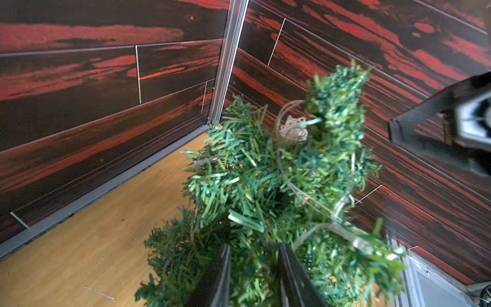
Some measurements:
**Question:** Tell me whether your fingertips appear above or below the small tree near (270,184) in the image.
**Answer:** The fingertips appear below the small tree near (270,184) in the image.

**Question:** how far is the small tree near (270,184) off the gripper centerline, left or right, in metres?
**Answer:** About 0.013 metres to the right.

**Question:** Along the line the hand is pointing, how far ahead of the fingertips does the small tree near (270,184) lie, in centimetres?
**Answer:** I'd say 4.0 centimetres.

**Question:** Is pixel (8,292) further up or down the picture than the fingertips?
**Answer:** In the picture, pixel (8,292) appears further down.

